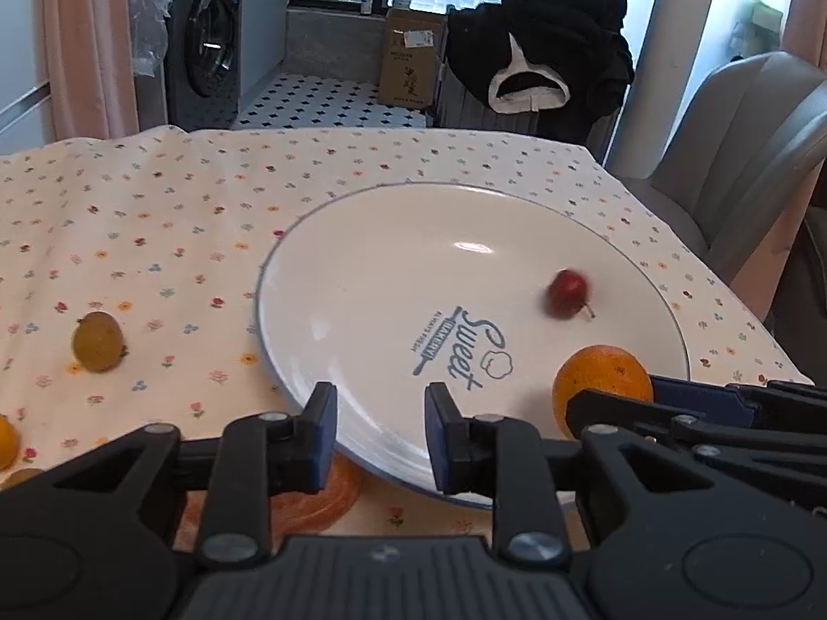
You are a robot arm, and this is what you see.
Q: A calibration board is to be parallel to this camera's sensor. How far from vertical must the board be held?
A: 42°
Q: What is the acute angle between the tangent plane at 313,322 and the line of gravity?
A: 51°
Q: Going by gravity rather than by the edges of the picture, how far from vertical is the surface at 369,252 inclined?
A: 54°
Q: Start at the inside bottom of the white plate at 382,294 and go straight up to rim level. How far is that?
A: 3 centimeters
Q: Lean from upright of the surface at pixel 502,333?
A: 88°
